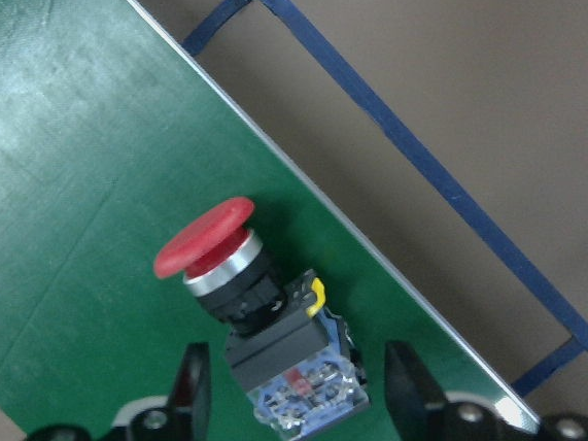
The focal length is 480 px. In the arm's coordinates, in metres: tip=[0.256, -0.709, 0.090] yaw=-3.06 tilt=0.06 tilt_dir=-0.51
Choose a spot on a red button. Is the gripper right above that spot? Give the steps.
Red button: at (204, 244)
Going straight down, the gripper lands at: (295, 366)
Error right in the image ≈ -0.029 m
Error up in the image ≈ 0.042 m
Image right, in the arm's axes = (cos(yaw), sin(yaw)) = (cos(-3.06), sin(-3.06)) = (-0.997, -0.082)
Image up, in the arm's axes = (-sin(yaw), cos(yaw)) = (0.082, -0.997)
Move = error right · image right + error up · image up = -0.029 · (-0.997, -0.082) + 0.042 · (0.082, -0.997) = (0.032, -0.039) m
Goal = tip + move = (0.256, -0.709) + (0.032, -0.039) = (0.288, -0.748) m
Distance to move = √(0.032² + (-0.039)²) = 0.050 m
Lined up (within 0.02 m)? 0.050 ≥ 0.02, so no
